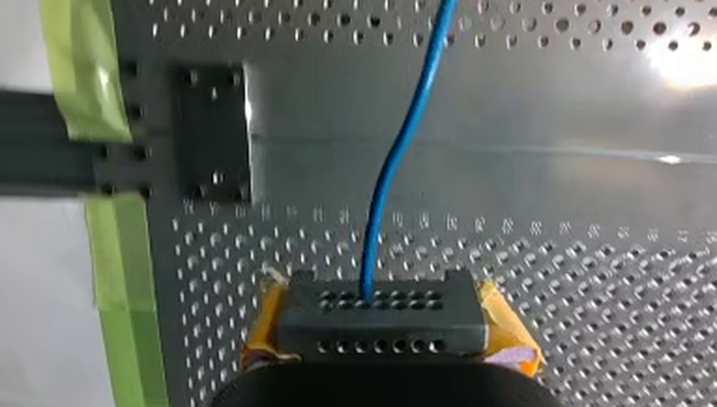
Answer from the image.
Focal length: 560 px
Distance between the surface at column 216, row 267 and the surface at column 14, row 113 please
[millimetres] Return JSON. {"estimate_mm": 190}
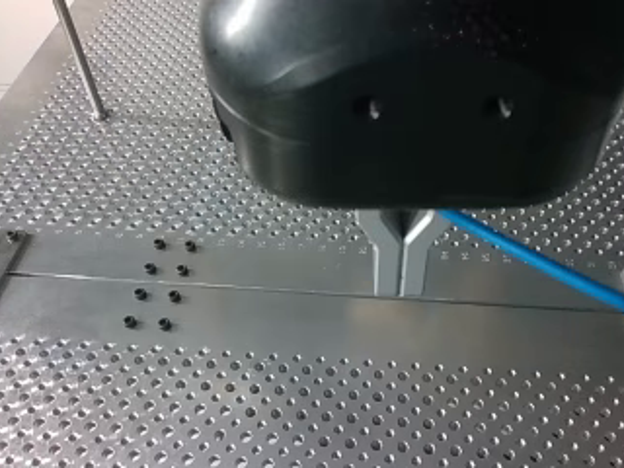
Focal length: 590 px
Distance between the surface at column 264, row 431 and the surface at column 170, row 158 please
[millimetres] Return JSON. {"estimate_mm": 342}
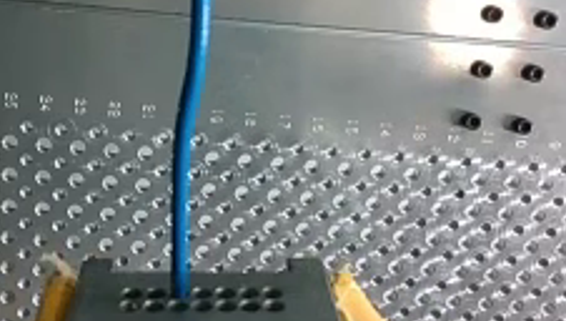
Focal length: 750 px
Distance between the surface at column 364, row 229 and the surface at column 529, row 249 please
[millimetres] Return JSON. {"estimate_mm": 104}
